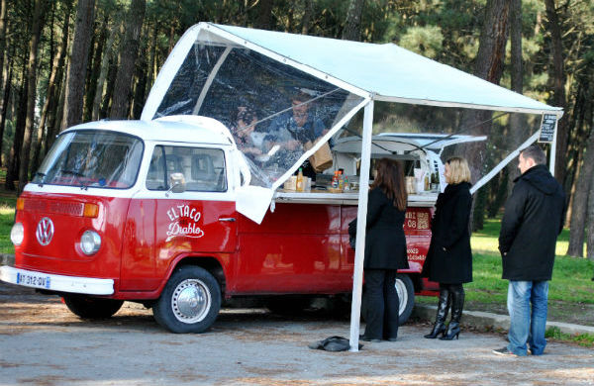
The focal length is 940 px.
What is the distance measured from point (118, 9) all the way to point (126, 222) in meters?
24.7

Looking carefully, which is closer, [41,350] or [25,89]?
[41,350]

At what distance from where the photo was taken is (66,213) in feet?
31.6

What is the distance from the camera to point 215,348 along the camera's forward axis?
9.09 m

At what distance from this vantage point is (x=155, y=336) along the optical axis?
9719 mm

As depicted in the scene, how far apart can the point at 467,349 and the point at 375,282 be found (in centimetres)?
120

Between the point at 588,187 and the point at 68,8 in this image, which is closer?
the point at 588,187

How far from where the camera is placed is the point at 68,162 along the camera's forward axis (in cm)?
1012

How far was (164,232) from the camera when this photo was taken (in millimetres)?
9742

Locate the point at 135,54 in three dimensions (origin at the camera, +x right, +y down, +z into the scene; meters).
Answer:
(-3.60, -3.07, 20.86)

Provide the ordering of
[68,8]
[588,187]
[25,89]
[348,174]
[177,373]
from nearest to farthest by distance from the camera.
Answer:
1. [177,373]
2. [348,174]
3. [588,187]
4. [68,8]
5. [25,89]

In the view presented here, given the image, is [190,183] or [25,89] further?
[25,89]

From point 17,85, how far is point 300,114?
147ft

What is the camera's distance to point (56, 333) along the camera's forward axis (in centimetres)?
948

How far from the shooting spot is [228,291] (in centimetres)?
1030

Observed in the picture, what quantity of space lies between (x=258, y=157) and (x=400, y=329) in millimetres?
2860

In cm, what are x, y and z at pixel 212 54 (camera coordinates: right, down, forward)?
(-107, -175, 1189)

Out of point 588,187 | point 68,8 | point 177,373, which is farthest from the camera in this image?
point 68,8

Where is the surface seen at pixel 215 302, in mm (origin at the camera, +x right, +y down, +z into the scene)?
(-880, 1179, 10102)

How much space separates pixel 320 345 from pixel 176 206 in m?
2.10

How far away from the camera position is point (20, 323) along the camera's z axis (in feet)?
32.7

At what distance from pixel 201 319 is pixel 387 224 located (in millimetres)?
2241

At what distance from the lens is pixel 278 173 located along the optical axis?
1009 cm
